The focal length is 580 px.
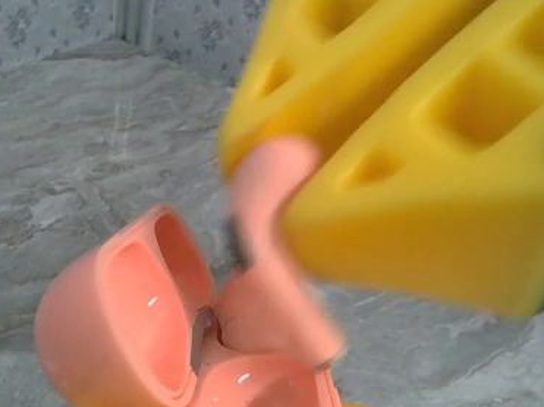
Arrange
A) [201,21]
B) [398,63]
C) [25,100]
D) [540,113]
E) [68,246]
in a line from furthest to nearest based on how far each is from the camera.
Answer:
[201,21] > [25,100] > [68,246] > [398,63] > [540,113]

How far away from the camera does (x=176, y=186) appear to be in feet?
1.814

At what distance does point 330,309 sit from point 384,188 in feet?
1.315

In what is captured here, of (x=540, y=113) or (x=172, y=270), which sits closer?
(x=540, y=113)

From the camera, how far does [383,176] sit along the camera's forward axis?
7.2 centimetres

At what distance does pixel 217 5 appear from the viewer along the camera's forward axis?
808mm

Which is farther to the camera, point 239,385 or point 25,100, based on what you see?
point 25,100

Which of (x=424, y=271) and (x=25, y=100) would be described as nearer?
(x=424, y=271)

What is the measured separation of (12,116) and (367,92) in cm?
58.5

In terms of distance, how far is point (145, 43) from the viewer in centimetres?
88.2

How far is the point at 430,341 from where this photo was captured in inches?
17.91

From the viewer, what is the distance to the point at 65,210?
48.6 cm

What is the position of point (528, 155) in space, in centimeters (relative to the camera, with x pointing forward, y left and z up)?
(6.3, -2.7, 0.5)

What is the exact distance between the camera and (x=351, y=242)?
0.074 metres

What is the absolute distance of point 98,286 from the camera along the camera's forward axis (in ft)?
0.196

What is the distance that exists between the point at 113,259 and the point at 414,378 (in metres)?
0.392

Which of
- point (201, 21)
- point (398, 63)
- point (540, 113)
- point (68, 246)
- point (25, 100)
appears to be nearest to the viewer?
point (540, 113)

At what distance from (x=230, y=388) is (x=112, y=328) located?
0.075 feet

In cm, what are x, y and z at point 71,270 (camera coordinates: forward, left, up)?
(6.5, 2.3, -0.8)

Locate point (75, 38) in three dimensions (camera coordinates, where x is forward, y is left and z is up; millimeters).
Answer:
(796, 274, 229)

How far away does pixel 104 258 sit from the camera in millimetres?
65

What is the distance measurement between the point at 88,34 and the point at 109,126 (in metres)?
0.269

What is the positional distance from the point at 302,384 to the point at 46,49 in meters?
0.777
